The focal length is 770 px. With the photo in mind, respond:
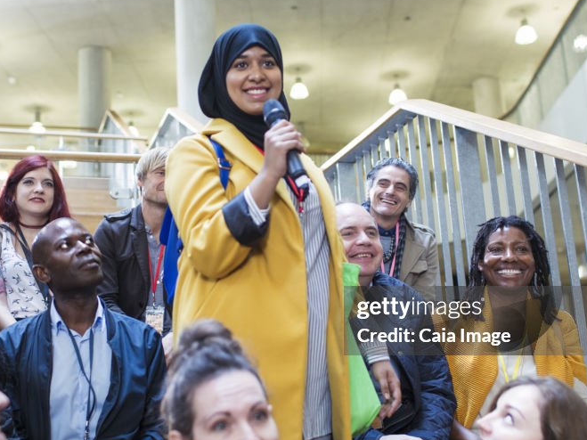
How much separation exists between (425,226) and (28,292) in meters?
1.85

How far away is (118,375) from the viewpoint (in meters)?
2.33

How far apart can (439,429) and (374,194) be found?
1.31 meters

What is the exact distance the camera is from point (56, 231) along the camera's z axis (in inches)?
101

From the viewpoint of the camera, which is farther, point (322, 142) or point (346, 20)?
point (322, 142)

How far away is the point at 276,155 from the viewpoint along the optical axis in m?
1.71

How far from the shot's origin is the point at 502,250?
2.81m

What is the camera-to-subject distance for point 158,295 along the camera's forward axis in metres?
3.07

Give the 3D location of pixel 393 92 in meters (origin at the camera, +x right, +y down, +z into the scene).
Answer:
(1.81, -2.33, 14.10)

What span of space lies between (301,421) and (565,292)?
142 centimetres

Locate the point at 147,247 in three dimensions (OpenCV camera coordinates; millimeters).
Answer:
(-608, 113, 3161)

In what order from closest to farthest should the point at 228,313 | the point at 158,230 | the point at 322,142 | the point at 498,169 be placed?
the point at 228,313 → the point at 158,230 → the point at 498,169 → the point at 322,142

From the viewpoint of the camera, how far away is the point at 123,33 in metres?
11.5

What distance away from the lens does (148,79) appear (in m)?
13.6

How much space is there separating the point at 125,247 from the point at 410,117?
1.78 metres

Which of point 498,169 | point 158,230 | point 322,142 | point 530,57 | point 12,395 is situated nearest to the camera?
point 12,395

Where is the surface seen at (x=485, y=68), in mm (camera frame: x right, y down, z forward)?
(3385, -2679, 13702)

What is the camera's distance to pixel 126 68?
42.5 feet

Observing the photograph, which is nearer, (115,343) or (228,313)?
(228,313)

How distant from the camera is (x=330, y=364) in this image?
187 cm

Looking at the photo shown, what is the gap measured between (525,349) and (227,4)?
8831 mm

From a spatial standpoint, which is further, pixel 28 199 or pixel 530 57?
pixel 530 57

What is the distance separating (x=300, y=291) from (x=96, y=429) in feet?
2.87
